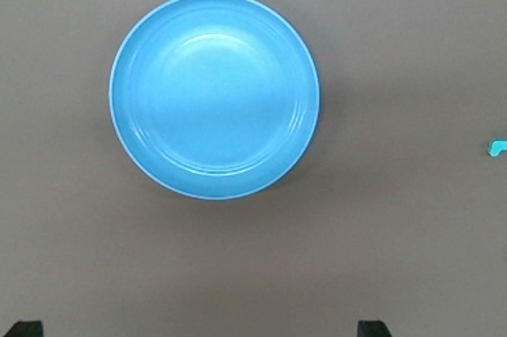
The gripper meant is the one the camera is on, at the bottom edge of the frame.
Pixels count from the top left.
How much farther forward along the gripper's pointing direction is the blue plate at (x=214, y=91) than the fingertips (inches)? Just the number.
14.0
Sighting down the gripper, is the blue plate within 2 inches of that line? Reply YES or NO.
NO
